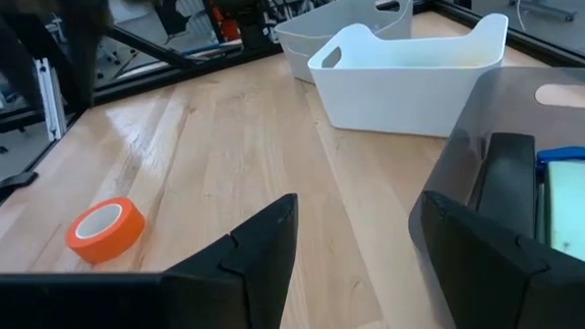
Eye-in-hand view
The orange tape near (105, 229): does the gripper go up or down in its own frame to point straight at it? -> down
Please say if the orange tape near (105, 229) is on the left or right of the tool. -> left
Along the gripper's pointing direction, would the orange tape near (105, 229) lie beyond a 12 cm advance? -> yes
